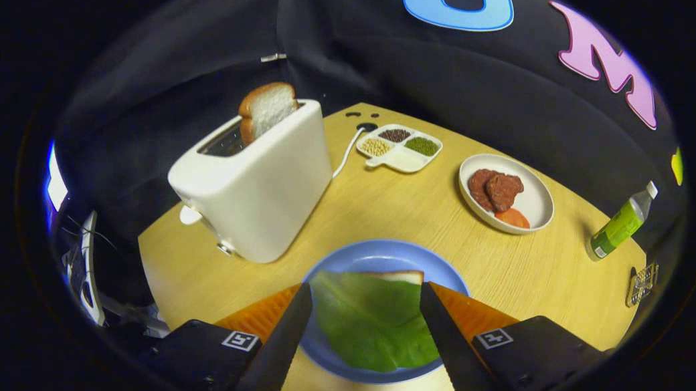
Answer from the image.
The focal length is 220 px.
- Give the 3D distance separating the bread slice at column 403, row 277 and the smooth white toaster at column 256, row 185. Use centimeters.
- about 19.3 cm
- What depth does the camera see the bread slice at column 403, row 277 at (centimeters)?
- about 22.6 cm
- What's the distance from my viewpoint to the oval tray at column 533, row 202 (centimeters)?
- about 31.3 cm
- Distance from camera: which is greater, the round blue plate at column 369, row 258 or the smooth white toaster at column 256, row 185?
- the round blue plate
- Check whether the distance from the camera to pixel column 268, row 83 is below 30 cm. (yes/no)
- no
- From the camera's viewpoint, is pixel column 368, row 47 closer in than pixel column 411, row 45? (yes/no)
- no
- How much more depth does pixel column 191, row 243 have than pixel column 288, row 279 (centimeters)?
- about 5.1 cm
